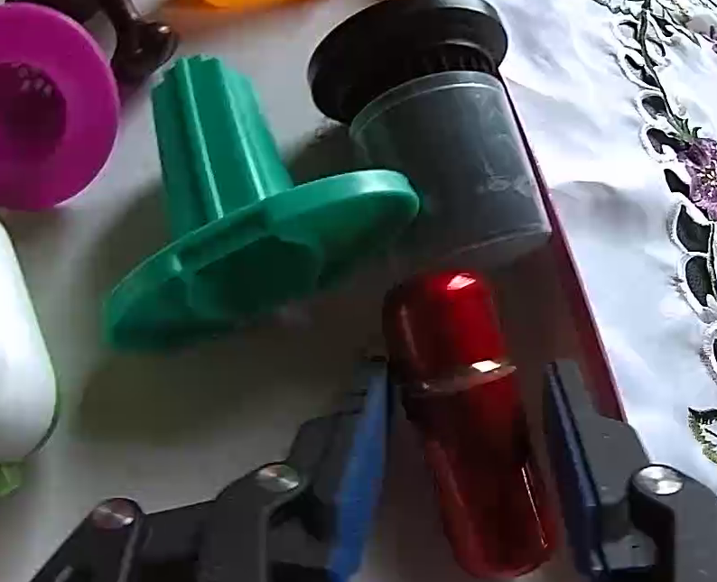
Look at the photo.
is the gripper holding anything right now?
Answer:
it doesn't look like it's gripping anything, but the shiny red object is between its open jaws.
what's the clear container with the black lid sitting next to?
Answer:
it's next to the green plastic piece with the wide round flange.
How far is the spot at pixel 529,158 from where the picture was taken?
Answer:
Around 14.6 cm
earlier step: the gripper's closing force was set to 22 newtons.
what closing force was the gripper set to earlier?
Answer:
22 newtons
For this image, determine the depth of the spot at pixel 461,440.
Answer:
Around 11.0 cm
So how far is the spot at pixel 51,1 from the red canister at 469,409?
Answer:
Around 15.6 cm
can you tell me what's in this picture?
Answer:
a gripper's open jaws are around a shiny red capsule-shaped object, with a green flanged piece, a clear container with a black lid, a round magenta item and a white embroidered cloth nearby.
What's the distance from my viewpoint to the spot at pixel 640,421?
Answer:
Around 15.9 cm
